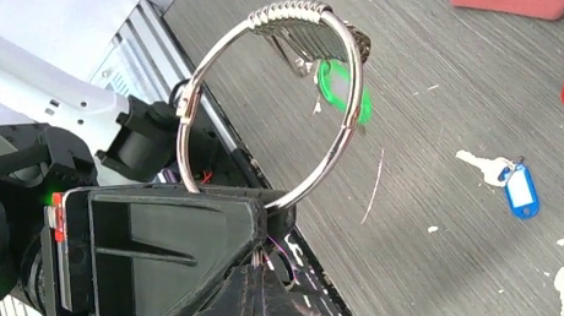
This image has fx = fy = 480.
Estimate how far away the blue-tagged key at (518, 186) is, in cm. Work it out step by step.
Physical size ≈ 4.4 cm
Endpoints: (513, 169), (528, 218)
Apparent size = √((528 - 513)² + (218 - 169)²) = 51 px
Distance = focal length × physical size / apparent size = 480 × 4.4 / 51 = 41.4 cm
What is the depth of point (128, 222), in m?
0.20
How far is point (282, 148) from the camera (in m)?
0.56
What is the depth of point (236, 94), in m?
0.61
